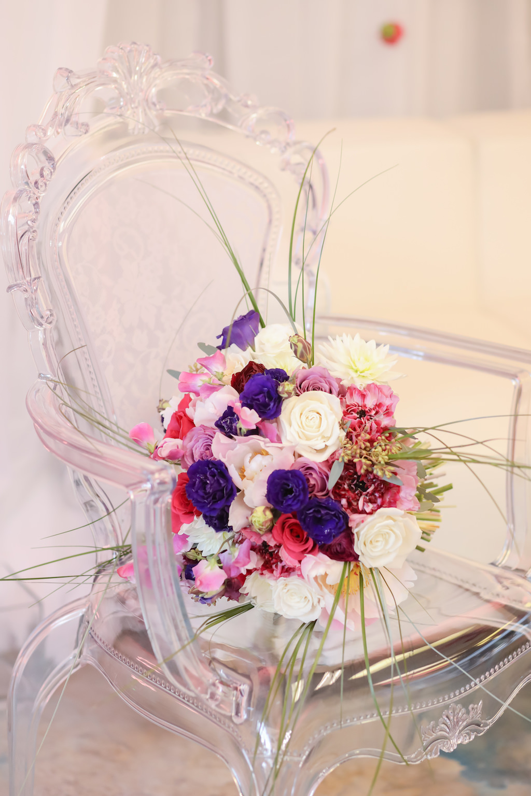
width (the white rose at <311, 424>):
63 mm.
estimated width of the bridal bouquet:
293 mm.
